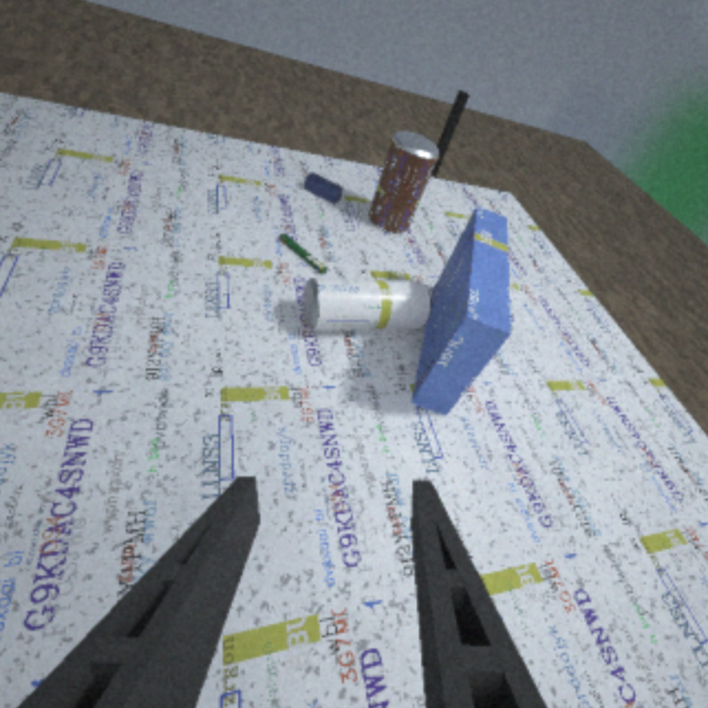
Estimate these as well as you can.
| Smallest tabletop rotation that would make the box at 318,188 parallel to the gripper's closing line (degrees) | 22 |
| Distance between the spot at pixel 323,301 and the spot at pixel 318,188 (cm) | 28.7 |
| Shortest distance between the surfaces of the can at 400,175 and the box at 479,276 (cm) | 11.6 |
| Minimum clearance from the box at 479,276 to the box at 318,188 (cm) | 20.4 |
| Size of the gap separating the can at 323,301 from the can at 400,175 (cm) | 15.6 |
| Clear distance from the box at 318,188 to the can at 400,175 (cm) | 4.8 |
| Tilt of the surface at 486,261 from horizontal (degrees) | 0 |
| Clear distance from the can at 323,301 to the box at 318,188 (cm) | 21.6 |
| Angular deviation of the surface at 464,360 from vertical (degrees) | 0 |
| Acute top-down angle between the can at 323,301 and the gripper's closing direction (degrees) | 18 |
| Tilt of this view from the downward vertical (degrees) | 44 |
